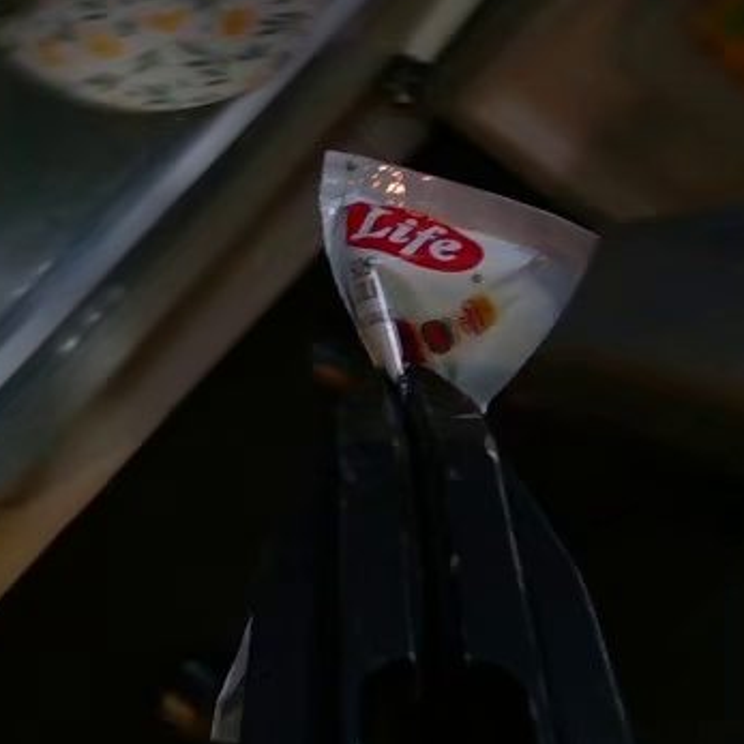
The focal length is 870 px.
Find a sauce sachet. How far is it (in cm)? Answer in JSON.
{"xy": [442, 284], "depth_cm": 12.3}
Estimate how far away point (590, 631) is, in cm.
6.9
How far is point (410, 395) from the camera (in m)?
0.097
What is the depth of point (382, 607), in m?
0.071
